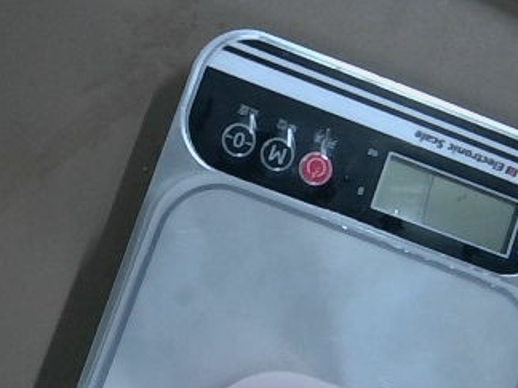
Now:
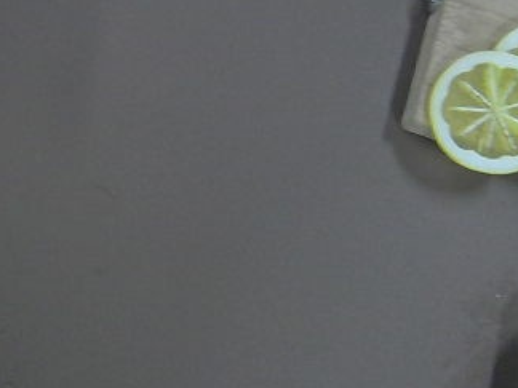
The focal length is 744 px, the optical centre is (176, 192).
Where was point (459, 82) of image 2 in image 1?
out of view
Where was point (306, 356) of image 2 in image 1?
out of view
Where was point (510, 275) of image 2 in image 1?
out of view
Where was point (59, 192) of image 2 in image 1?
out of view
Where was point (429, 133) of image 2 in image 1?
out of view
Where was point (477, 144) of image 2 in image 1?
out of view
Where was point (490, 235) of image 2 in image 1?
out of view
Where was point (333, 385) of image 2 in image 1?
out of view
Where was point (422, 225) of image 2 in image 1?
out of view
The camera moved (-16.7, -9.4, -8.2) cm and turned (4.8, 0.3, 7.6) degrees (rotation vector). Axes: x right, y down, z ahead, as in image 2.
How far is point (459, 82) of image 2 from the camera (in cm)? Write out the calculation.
In image 1: out of view, so can't triangulate
Estimated depth: about 35.0 cm
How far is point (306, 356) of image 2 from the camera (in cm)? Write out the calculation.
In image 1: out of view, so can't triangulate
Estimated depth: about 35.2 cm
